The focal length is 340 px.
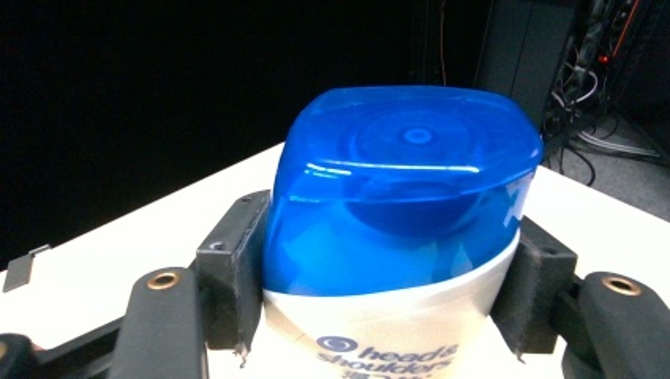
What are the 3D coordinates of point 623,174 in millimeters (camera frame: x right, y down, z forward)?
(1076, -55, 1269)

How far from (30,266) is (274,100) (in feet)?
2.219

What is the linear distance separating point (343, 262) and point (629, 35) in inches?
69.35

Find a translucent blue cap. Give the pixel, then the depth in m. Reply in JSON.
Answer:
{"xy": [403, 196], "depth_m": 0.059}

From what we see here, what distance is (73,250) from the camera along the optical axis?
0.367 m

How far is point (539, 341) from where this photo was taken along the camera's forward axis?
74 mm

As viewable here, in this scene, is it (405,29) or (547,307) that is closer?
(547,307)

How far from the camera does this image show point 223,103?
2.783 ft

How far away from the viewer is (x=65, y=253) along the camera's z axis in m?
0.366

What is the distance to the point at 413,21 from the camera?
112.3 cm

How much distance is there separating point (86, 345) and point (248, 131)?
90.6 centimetres

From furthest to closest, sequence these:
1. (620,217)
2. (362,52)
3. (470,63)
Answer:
(470,63), (362,52), (620,217)

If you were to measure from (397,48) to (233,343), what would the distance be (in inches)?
47.14

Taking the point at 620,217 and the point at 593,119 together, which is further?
the point at 593,119

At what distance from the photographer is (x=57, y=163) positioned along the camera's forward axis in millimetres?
694

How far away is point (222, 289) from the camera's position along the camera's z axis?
70 mm

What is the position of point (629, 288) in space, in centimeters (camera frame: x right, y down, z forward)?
(5.4, 1.8, 6.2)

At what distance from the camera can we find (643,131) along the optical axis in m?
1.264
